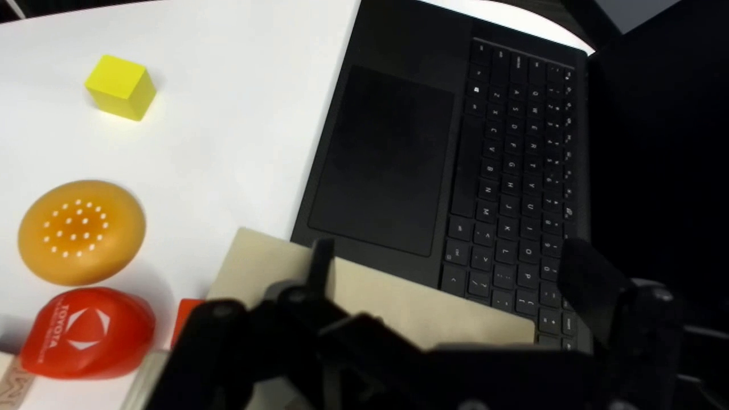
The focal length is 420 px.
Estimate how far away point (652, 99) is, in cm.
33.9
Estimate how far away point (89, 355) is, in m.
0.210
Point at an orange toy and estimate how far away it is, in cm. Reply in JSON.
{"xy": [83, 233], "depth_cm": 25.5}
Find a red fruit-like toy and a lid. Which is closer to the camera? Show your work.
Red fruit-like toy: pixel (90, 336), depth ≈ 21.2 cm
Lid: pixel (393, 296), depth ≈ 16.2 cm
Depths: 16.2 < 21.2
Closer: lid
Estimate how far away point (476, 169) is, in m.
0.339
